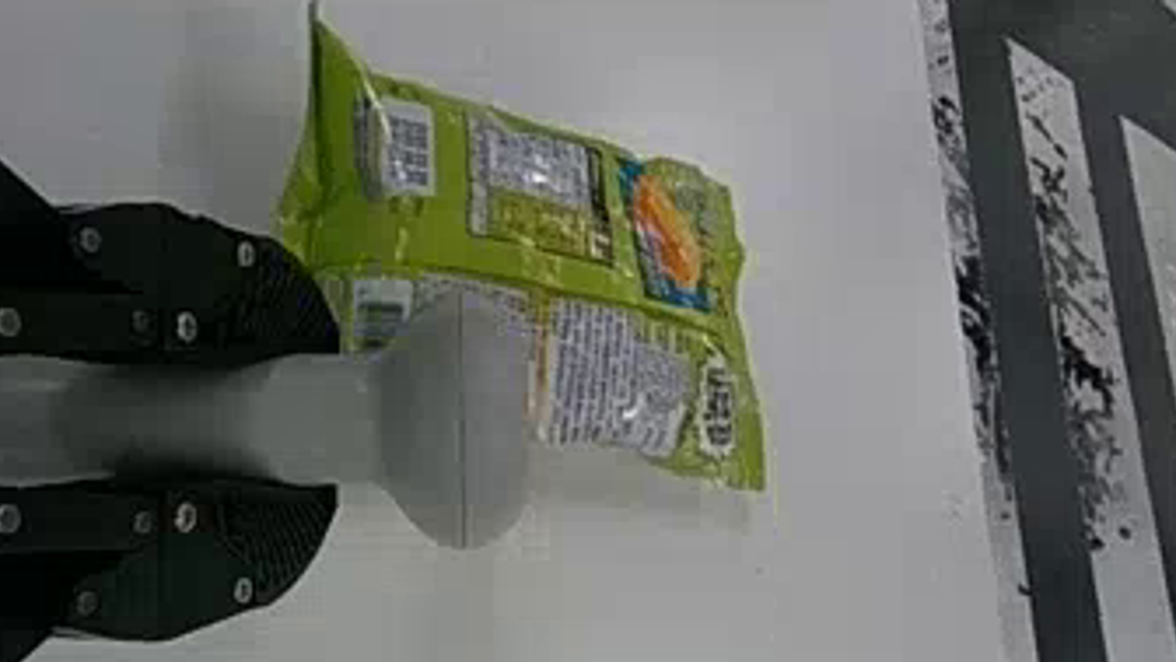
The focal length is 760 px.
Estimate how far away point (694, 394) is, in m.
0.35
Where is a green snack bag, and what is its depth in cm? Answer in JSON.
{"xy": [446, 197], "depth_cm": 28.0}
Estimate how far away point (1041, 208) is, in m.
2.31
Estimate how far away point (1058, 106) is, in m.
2.54
